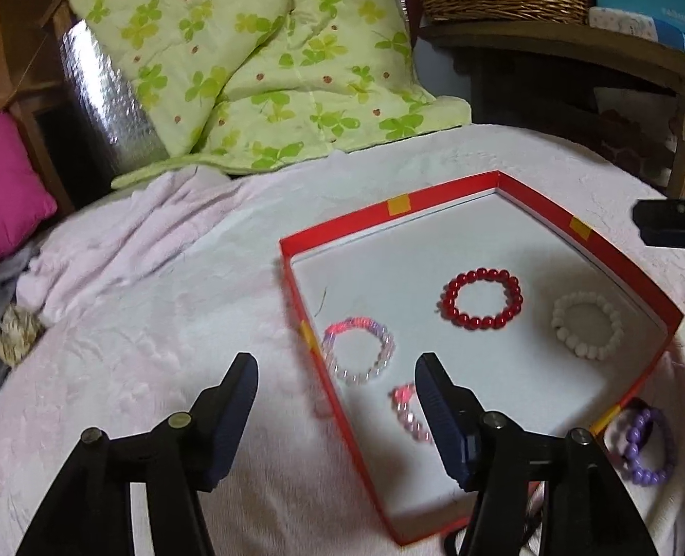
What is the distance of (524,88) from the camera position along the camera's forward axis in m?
0.798

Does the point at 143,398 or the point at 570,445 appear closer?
the point at 570,445

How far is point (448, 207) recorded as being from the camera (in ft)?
1.070

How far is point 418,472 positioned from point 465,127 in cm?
64.8

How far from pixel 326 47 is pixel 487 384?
0.819 metres

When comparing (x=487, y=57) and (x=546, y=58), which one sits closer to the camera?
(x=546, y=58)

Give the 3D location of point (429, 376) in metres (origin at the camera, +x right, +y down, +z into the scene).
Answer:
(0.031, 0.034, 0.104)

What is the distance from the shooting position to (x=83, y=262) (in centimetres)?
36.9

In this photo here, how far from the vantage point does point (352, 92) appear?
2.138ft

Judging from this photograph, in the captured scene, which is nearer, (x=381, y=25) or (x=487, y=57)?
(x=381, y=25)

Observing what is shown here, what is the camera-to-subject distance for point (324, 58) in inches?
25.47

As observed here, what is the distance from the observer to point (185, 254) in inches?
15.89

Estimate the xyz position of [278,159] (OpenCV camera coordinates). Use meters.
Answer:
(-0.122, -0.229, 0.569)

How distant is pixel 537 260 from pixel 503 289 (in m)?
0.056

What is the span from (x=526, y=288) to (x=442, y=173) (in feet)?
0.807

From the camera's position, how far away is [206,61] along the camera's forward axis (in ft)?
1.868

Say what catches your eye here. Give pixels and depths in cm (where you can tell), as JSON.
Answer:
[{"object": "green clover quilt", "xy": [257, 43], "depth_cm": 60.6}, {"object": "clear pink bracelet", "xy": [360, 352]}, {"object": "shallow red box", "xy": [335, 234], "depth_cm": 30.6}, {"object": "purple bead bracelet", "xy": [643, 449]}, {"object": "white bead bracelet", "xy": [587, 326]}, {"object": "red bead bracelet", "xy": [484, 300]}]

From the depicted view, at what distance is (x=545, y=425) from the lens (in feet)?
0.473
